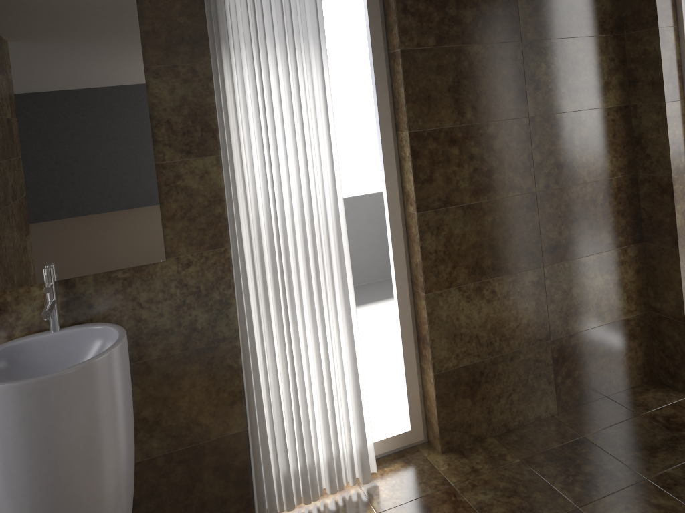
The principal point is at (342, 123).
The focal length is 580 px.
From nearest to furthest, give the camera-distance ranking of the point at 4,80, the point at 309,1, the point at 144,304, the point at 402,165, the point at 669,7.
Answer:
the point at 4,80 < the point at 144,304 < the point at 309,1 < the point at 402,165 < the point at 669,7

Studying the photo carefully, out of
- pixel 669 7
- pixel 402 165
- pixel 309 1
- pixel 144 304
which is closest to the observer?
pixel 144 304

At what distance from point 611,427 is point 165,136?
2334 mm

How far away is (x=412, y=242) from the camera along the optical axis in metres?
2.58

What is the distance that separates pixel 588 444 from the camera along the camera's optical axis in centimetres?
250

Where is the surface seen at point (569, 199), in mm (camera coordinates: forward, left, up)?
(2799, -1099, -367)

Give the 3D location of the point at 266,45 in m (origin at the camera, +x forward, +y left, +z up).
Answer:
(2.26, 0.30, 0.31)

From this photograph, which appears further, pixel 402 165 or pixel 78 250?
pixel 402 165

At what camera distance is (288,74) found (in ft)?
7.48

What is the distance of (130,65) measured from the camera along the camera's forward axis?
210 centimetres

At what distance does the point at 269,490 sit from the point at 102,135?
1.48 meters

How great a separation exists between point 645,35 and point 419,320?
68.9 inches

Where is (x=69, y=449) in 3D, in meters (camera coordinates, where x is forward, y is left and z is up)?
(1.63, 0.77, -0.92)

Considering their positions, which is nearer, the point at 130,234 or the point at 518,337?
the point at 130,234

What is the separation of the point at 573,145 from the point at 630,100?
17.0 inches

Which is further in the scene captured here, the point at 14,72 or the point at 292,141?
the point at 292,141

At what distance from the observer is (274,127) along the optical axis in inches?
88.9

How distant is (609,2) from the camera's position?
9.52ft

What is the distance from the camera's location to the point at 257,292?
2228mm

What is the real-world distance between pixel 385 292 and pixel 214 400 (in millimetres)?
2842

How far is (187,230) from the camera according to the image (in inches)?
85.5

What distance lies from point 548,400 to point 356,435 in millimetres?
1006

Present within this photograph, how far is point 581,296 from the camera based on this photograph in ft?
9.24
